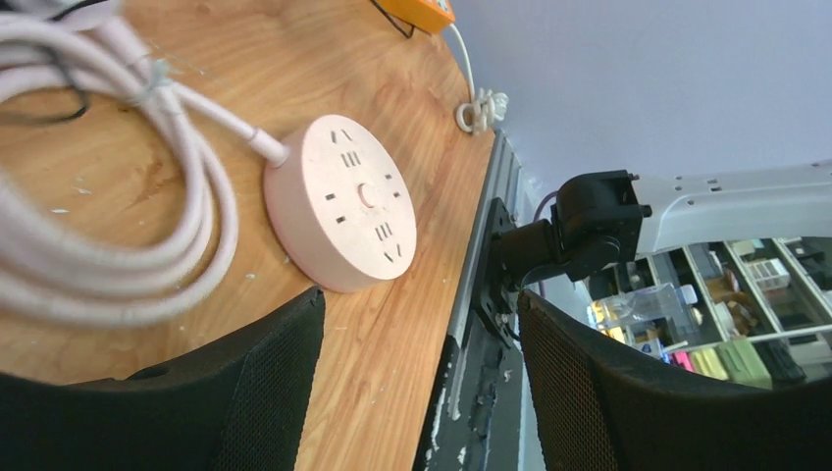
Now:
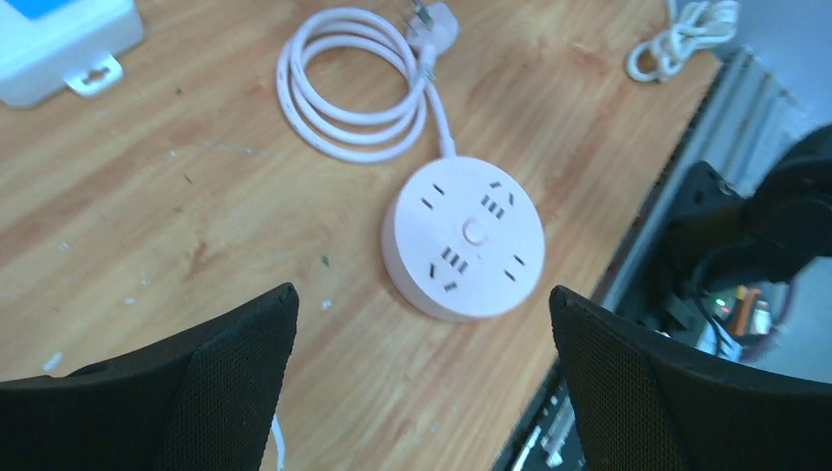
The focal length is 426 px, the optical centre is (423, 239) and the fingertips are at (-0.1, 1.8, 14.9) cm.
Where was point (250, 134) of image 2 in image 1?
[202, 55]
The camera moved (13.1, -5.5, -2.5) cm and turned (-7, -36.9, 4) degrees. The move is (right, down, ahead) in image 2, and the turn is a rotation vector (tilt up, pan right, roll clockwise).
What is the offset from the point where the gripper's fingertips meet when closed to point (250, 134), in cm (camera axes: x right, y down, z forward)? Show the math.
In image 1: (202, 55)
Lens distortion: small
Without the rotation = (202, 55) rotated by (7, 36.9, -4) degrees = (477, 20)
Parallax in x = 477 - 250 = 227 px
Pixels from centre = 477 - 423 = 54 px
Depth = (focal length * move right - pixels from centre * move ahead) / parallax = (426 * 13.1 - 54 * (-2.5)) / 227 = (5580.6 - (-135)) / 227 = 5715.6 / 227 = 25.2 cm
Right of the camera = (x - centre x) * depth / focal length = (250 - 423) * 25.2 / 426 = -10.2 cm
Down from the camera = (y - centre y) * depth / focal length = (134 - 239) * 25.2 / 426 = -6.2 cm
Offset = (right, down, depth) - fingertips = (-10.2, -6.2, 25.2) - (-0.1, 1.8, 14.9) = (-10.1, -8.0, 10.3) cm
Between the fingers? no
